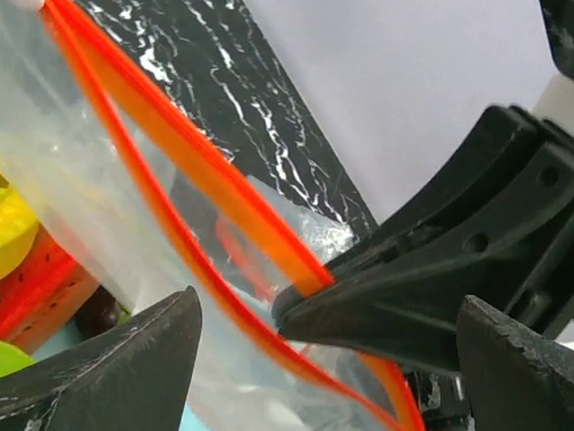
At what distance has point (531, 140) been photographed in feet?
0.618

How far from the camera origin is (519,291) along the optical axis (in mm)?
183

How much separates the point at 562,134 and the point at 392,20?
1.919ft

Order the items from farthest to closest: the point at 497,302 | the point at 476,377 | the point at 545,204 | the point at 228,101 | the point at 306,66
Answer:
1. the point at 306,66
2. the point at 228,101
3. the point at 497,302
4. the point at 545,204
5. the point at 476,377

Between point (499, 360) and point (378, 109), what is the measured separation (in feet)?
2.322

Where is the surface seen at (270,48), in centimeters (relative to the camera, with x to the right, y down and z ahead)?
(-2.3, -24.1, 76.3)

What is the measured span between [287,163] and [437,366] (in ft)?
1.647

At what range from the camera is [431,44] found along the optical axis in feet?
2.321

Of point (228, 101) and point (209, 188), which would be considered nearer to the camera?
point (209, 188)

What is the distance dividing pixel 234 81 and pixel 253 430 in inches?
20.20

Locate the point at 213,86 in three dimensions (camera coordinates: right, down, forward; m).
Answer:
(-0.087, -0.154, 0.638)

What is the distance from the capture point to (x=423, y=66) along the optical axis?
0.724 meters

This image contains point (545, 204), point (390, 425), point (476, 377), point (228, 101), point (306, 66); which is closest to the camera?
point (476, 377)

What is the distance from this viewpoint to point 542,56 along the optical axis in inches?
25.45

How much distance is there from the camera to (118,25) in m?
0.565

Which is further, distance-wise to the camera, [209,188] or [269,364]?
[269,364]

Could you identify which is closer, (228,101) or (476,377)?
(476,377)

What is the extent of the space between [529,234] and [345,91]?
64.8 cm

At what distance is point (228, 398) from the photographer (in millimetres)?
224

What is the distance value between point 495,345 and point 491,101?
0.662m

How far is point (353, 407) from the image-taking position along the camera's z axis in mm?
220

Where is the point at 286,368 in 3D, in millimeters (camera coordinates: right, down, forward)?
(0, 60, 203)

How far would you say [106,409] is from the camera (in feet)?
0.299
